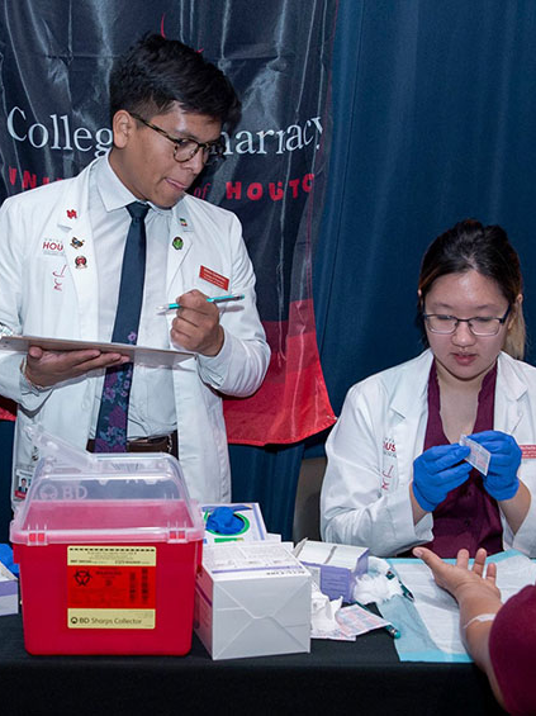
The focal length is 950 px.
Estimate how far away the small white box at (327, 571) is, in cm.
169.8
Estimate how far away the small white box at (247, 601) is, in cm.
147.9
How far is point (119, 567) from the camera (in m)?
1.466
